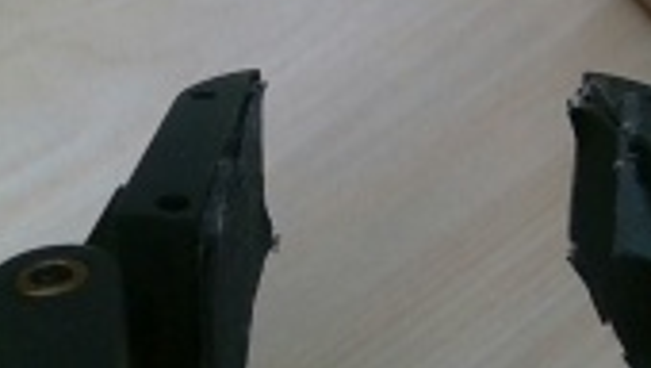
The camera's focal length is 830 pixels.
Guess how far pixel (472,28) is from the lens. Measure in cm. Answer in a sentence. Relative to the camera, pixel (472,28) sits at a depth of 20.6 cm.
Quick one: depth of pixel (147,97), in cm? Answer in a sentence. Looking through the camera, pixel (147,97) is about 19.5 cm away.
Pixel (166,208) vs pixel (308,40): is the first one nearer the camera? yes
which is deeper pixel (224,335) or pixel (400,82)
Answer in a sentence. Of pixel (224,335) and pixel (400,82), the one with the larger depth is pixel (400,82).
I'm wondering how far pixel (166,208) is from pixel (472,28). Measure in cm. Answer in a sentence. The actual distance between pixel (472,28) and pixel (166,208) is close to 14.4 cm.
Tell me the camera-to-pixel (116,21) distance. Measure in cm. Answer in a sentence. The camera sees pixel (116,21) at a depth of 20.2 cm.
